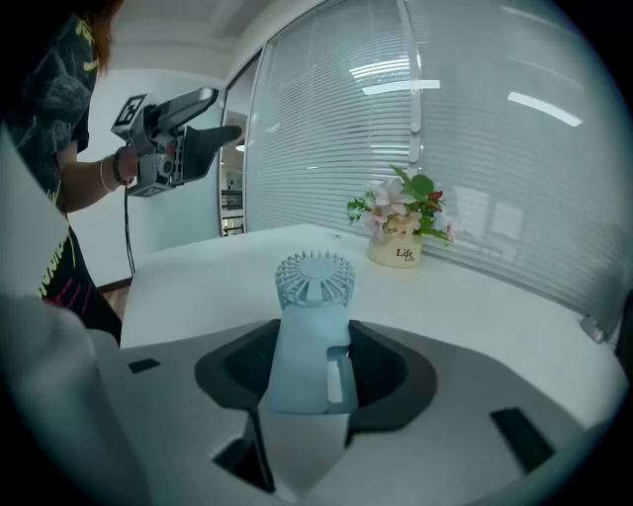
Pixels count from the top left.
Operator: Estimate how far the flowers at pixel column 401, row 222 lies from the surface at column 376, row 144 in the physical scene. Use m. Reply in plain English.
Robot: The straight-line distance between the surface at column 376, row 144 and the flowers at pixel column 401, row 222 is 0.369 m.
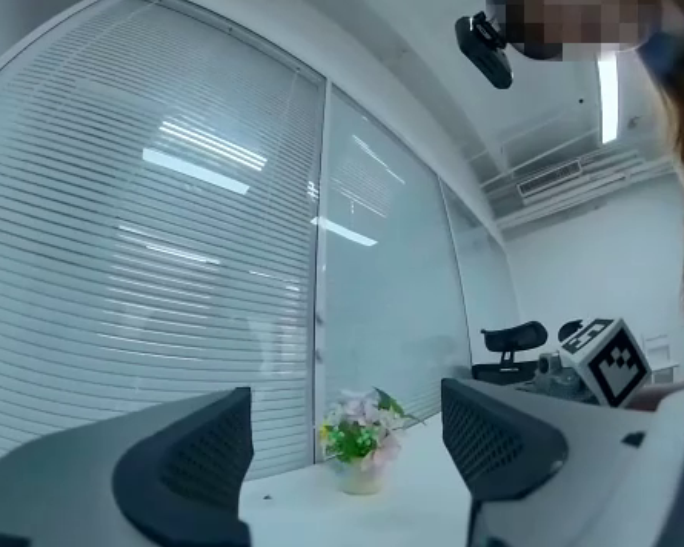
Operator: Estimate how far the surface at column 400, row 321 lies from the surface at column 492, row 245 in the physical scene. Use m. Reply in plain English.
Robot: The straight-line distance between the surface at column 492, row 245 and the surface at column 400, row 321 is 2.416 m.
